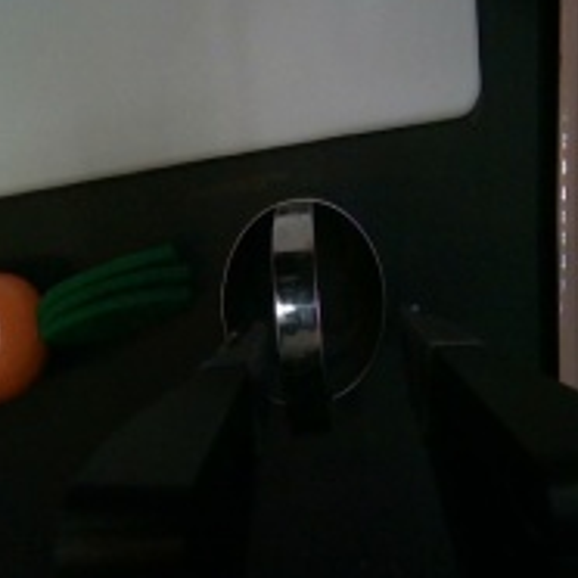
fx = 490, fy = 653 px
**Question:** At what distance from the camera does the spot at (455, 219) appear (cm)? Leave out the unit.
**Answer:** 19.4

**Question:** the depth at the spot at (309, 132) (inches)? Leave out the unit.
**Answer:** 7.5

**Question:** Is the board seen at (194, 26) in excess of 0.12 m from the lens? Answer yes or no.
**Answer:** yes

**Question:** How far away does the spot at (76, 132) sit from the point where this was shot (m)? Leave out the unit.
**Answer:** 0.193

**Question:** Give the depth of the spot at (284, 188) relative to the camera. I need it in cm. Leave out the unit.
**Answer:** 19.4

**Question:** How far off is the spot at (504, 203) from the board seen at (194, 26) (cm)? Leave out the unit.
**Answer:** 13.3

